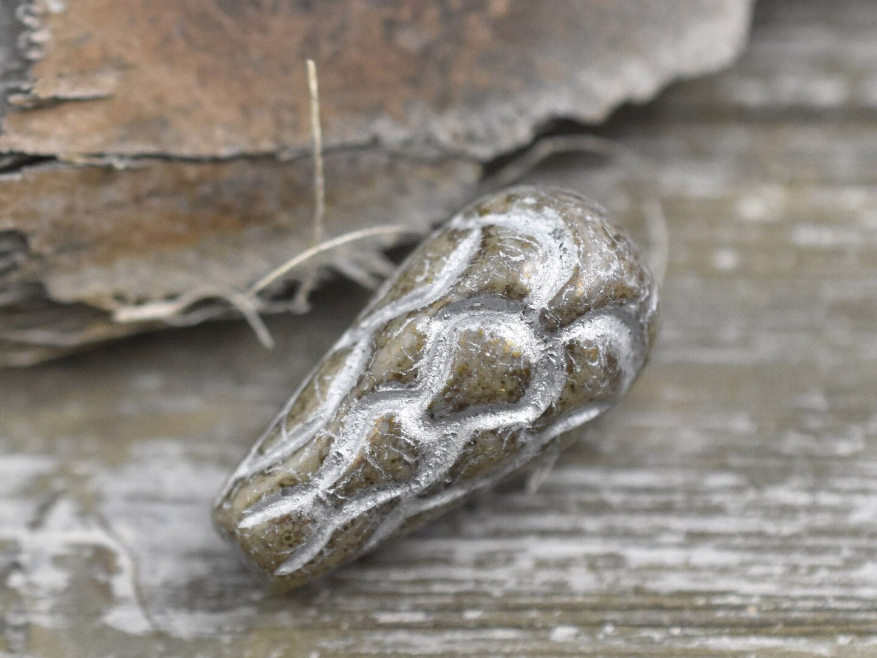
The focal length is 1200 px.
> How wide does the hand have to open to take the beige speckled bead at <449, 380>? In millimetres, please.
Around 9 millimetres.
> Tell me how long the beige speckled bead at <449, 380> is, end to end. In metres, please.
Around 0.019 metres.
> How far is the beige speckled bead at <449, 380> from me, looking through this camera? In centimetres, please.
Around 4.6 centimetres.
